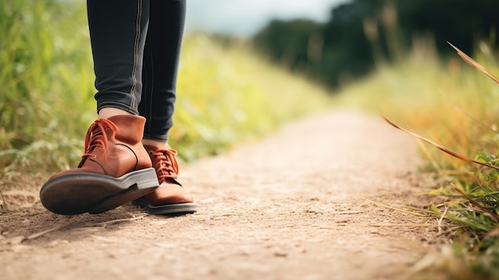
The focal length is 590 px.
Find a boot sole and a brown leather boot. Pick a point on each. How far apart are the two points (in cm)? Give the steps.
Boot sole: pixel (96, 191), depth ≈ 113.4 cm
Brown leather boot: pixel (104, 170), depth ≈ 115.6 cm
Offset across the image ≈ 4.2 cm
Depth offset = 115.6 − 113.4 = 2.2 cm
Distance = √(offset across the image² + depth offset²) = √(4.2² + 2.2²) = 4.7 cm
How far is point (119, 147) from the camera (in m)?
1.204
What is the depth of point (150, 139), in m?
1.408
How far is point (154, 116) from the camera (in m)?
1.407
